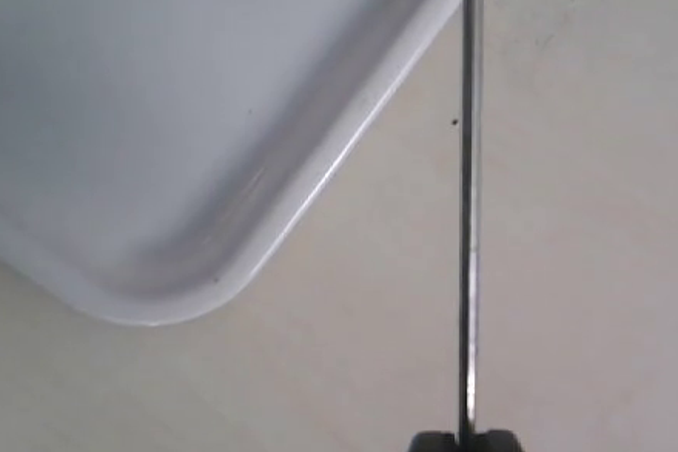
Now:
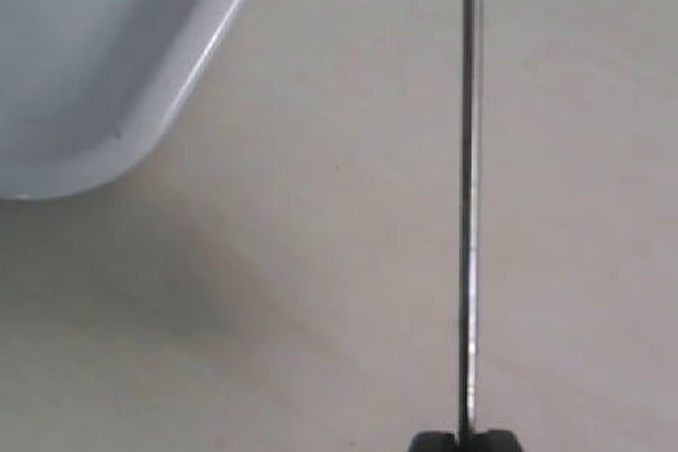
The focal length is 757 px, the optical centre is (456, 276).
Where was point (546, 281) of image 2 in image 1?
[548, 418]
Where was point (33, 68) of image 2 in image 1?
[149, 215]
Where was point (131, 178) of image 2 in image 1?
[218, 308]
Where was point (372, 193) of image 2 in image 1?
[411, 335]
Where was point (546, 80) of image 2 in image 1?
[561, 256]
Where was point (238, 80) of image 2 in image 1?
[312, 237]
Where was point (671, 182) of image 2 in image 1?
[656, 346]
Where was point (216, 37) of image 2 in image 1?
[301, 207]
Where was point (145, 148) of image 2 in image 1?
[234, 289]
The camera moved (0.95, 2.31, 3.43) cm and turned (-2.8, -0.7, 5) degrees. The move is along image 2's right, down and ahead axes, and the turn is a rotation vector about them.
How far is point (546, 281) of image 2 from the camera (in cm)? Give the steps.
In image 1: (548, 418)
Lens distortion: small
Corrected for the turn = (548, 418) rotated by (2.8, 0.7, -5) degrees = (567, 371)
Shift in y = 371 − 281 = 90 px
Pixels from centre = 371 − 276 = 95 px
Depth = (focal length × move down − pixels from centre × move ahead) ÷ shift = (757 × 2.31 − 95 × 3.43) ÷ 90 = (1748.67 − 325.85) ÷ 90 = 1422.82 ÷ 90 = 15.8 cm
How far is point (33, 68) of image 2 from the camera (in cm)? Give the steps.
In image 1: (149, 215)
Lens distortion: small
Corrected for the turn = (149, 215) rotated by (2.8, 0.7, -5) degrees = (153, 205)
Shift in y = 205 − 68 = 137 px
Pixels from centre = 205 − 276 = -71 px
Depth = (focal length × move down − pixels from centre × move ahead) ÷ shift = (757 × 2.31 − (-71) × 3.43) ÷ 137 = (1748.67 − (-243.53)) ÷ 137 = 1992.2 ÷ 137 = 14.5 cm
